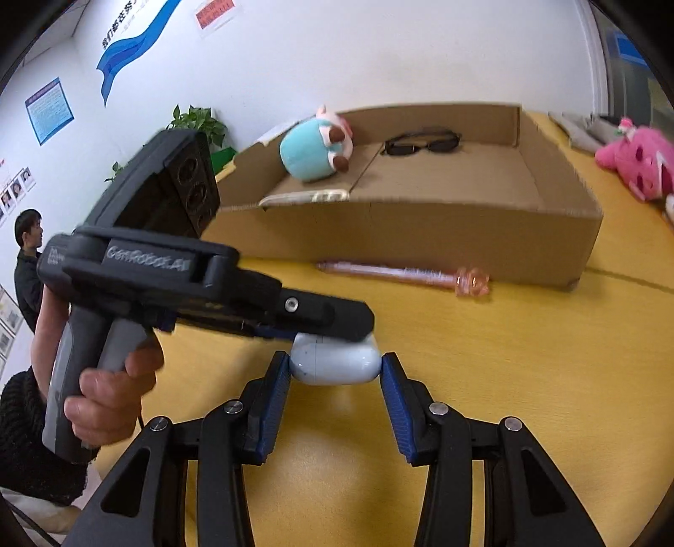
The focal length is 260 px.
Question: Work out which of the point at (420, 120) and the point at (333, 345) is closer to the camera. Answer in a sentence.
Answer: Of the point at (420, 120) and the point at (333, 345), the lower depth value goes to the point at (333, 345).

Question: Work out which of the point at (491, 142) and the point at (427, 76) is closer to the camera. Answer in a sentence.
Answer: Of the point at (491, 142) and the point at (427, 76), the lower depth value goes to the point at (491, 142).

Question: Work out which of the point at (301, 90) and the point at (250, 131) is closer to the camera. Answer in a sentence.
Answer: Of the point at (301, 90) and the point at (250, 131), the lower depth value goes to the point at (301, 90).

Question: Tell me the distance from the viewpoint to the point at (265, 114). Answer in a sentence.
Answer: Seen from the camera, the point at (265, 114) lies at a depth of 972 millimeters.

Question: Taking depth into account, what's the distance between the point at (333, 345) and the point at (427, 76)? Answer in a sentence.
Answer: The estimated distance from the point at (427, 76) to the point at (333, 345) is 972 millimeters.

